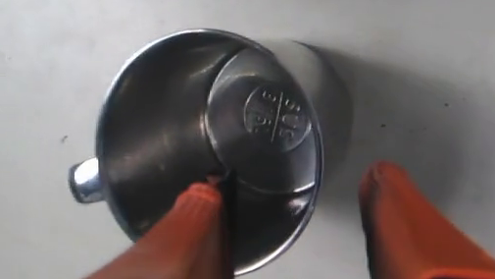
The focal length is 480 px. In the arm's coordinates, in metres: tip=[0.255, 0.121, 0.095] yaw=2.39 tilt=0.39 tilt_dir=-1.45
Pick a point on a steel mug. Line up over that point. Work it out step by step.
Steel mug: pixel (210, 142)
Going straight down, the gripper lands at: (372, 117)
Offset right in the picture ~ -0.071 m
Offset up in the picture ~ -0.013 m
Picture right, in the arm's axes = (cos(yaw), sin(yaw)) = (cos(2.39), sin(2.39)) = (-0.731, 0.683)
Picture up, in the arm's axes = (-sin(yaw), cos(yaw)) = (-0.683, -0.731)
Move = offset right * picture right + offset up * picture up = -0.071 * (-0.731, 0.683) + (-0.013) * (-0.683, -0.731) = (0.061, -0.039) m
Goal = tip + move = (0.255, 0.121) + (0.061, -0.039) = (0.316, 0.082) m
Distance to move = sqrt(0.061**2 + (-0.039)**2) = 0.072 m
Lined up before the move (within 0.02 m)? 0.072 >= 0.02, so no
